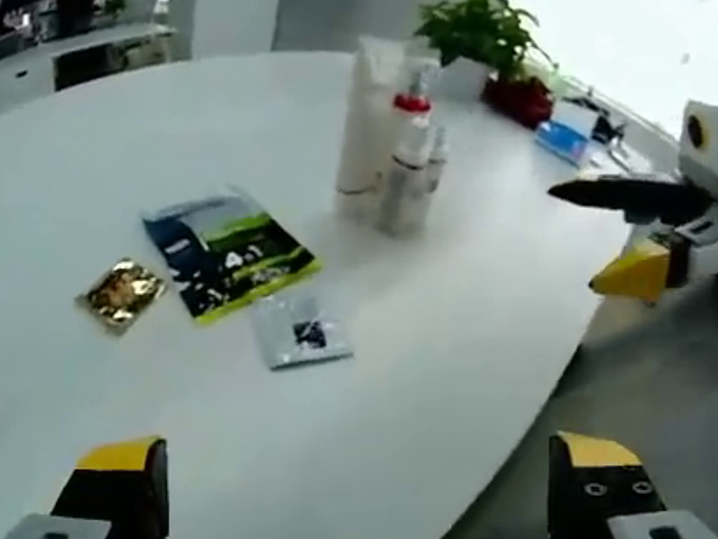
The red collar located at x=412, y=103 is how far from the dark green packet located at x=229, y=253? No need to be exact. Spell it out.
twenty-two centimetres
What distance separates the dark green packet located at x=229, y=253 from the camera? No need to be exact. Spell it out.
thirty-one centimetres
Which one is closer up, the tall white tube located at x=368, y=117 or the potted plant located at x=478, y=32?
the tall white tube
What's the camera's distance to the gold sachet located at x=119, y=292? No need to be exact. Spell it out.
twenty-five centimetres
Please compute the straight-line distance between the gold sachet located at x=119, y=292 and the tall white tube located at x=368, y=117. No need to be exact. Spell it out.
twenty-six centimetres
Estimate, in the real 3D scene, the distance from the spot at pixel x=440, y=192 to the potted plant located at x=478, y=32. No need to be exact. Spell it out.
seventy-one centimetres
